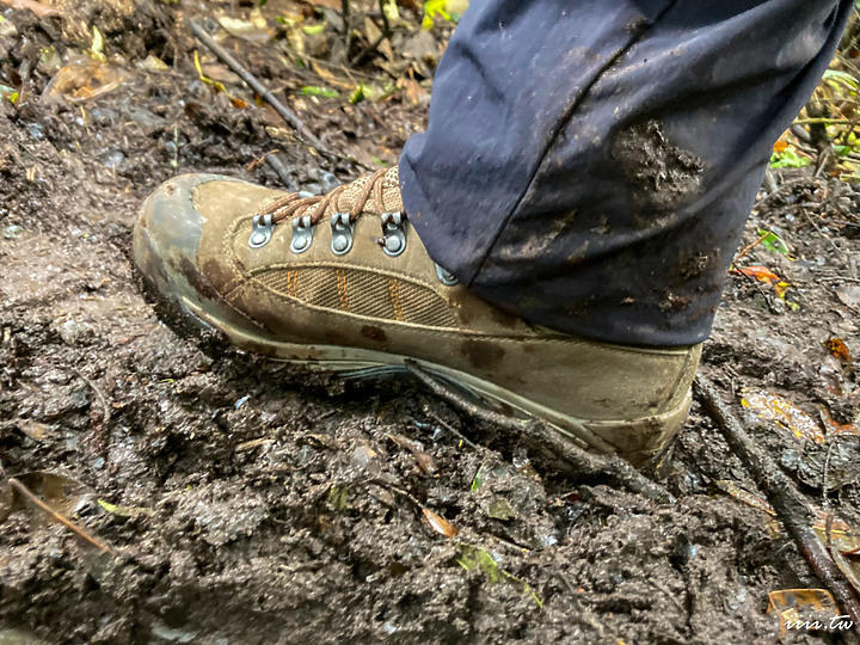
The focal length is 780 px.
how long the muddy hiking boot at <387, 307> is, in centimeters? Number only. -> 28.4
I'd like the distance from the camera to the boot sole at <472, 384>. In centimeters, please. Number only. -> 38.3
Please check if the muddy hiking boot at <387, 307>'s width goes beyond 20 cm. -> nope
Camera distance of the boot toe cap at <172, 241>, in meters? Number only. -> 0.408
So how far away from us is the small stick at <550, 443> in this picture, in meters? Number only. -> 0.368
